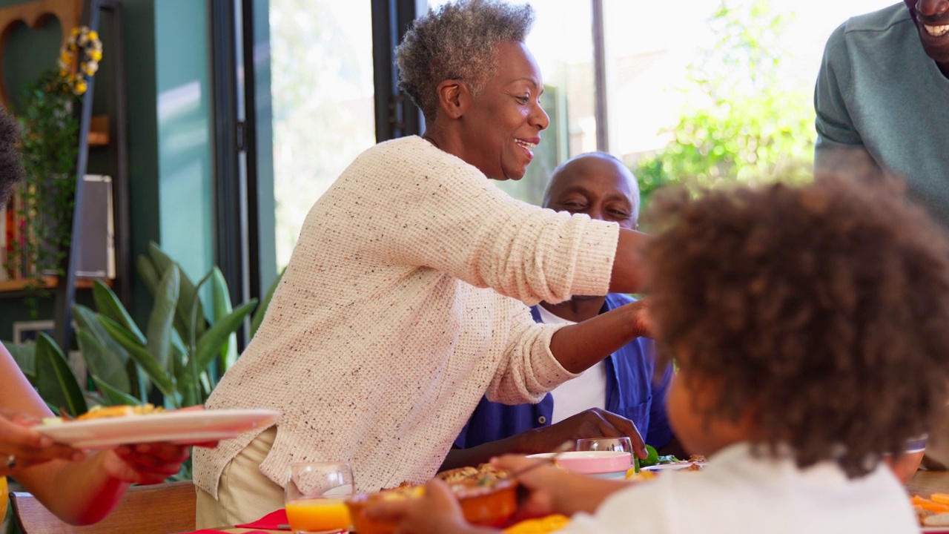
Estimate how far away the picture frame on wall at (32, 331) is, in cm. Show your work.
Opposite edges: (12, 331), (54, 328)
True span ≈ 18.4 cm
Apparent span = √((54 − 12)² + (331 − 328)²) = 42 px
Focal length ≈ 1030 px
Distance = focal length × true span / apparent span = 1030 × 18.4 / 42 = 451.2 cm
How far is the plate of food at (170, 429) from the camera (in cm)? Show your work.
Opposite edges: (34, 429), (279, 417)
True span ≈ 24.1 cm
Apparent span = √((279 − 34)² + (429 − 417)²) = 245 px
Distance = focal length × true span / apparent span = 1030 × 24.1 / 245 = 101.3 cm
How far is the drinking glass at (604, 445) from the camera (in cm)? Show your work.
Opposite edges: (575, 442), (632, 446)
True span ≈ 8.0 cm
Apparent span = √((632 − 575)² + (446 − 442)²) = 57 px
Distance = focal length × true span / apparent span = 1030 × 8.0 / 57 = 144.6 cm
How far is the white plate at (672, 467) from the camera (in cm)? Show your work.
Opposite edges: (640, 469), (704, 465)
True span ≈ 9.7 cm
Apparent span = √((704 − 640)² + (469 − 465)²) = 64 px
Distance = focal length × true span / apparent span = 1030 × 9.7 / 64 = 156.1 cm
